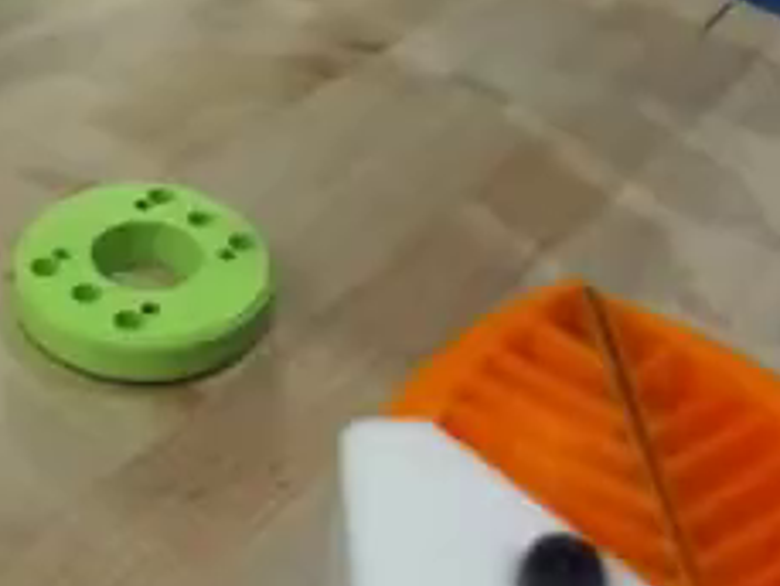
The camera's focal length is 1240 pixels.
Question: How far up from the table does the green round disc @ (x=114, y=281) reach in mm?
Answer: 22

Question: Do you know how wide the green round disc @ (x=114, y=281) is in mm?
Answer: 85

